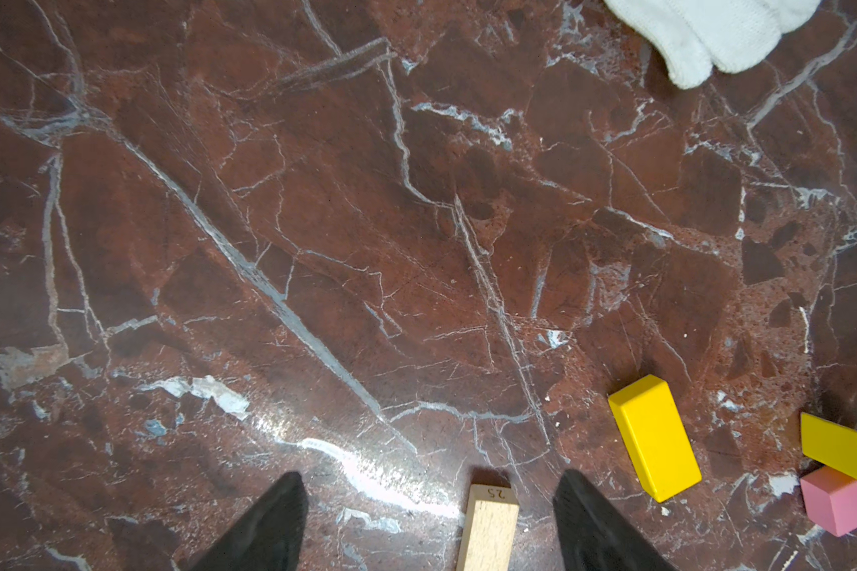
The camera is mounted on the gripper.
To close the gap between the yellow block @ (641, 404) and the pale tan wooden block @ (491, 506) by moving only the pale tan wooden block @ (491, 506), which way should the arm slide it in the image, left or right? -> right
If the robot grabbed the yellow block @ (641, 404) when it meant to grab the pale tan wooden block @ (491, 506), did it err to the right or left? -> right
With y measured upward from the image's bottom edge, which of the yellow block @ (641, 404) or the pale tan wooden block @ (491, 506) comes first when sorting by y ascending? -> the pale tan wooden block
